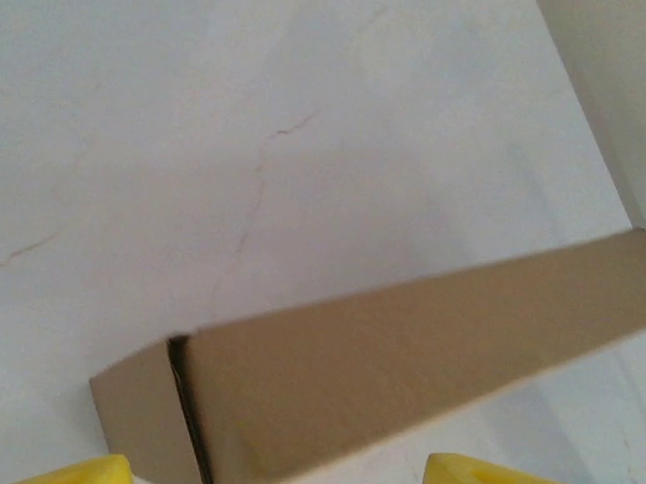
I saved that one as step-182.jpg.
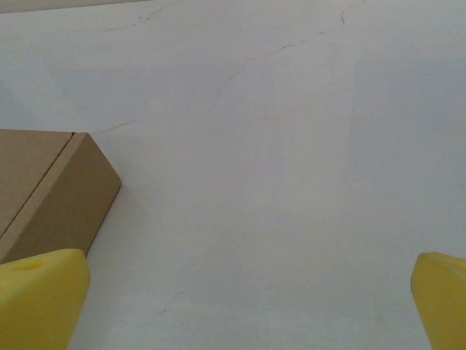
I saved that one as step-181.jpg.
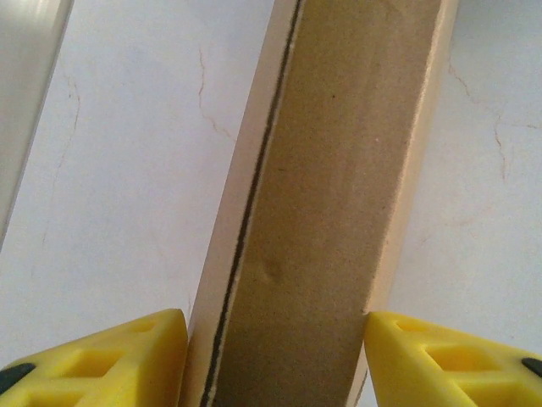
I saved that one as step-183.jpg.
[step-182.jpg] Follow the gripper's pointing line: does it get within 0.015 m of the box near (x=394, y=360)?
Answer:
No.
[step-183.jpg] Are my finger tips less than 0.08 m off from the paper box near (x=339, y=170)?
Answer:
Yes.
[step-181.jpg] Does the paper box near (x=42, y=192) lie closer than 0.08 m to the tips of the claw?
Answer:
No.
